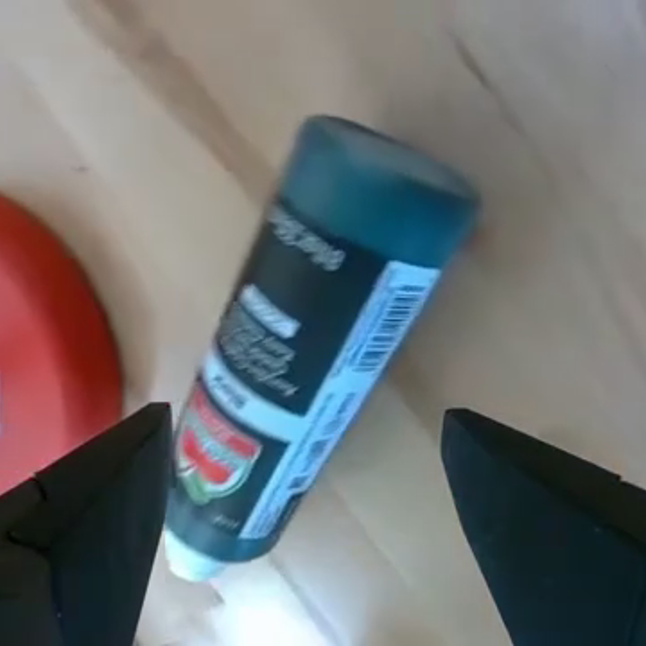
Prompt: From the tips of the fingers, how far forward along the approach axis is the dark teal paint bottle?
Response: 4.0 centimetres

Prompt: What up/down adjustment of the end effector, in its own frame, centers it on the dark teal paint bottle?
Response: 0.2 centimetres up

